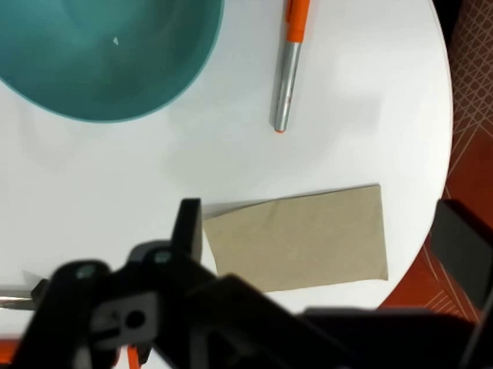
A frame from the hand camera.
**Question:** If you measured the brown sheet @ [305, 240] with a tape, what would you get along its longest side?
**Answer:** around 16.9 centimetres

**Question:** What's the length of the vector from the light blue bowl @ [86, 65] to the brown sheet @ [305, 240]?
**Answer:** around 25.3 centimetres

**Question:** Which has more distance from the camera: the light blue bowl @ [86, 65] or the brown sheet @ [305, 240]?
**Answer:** the brown sheet

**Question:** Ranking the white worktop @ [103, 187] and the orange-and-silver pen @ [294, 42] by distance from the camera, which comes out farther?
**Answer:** the white worktop

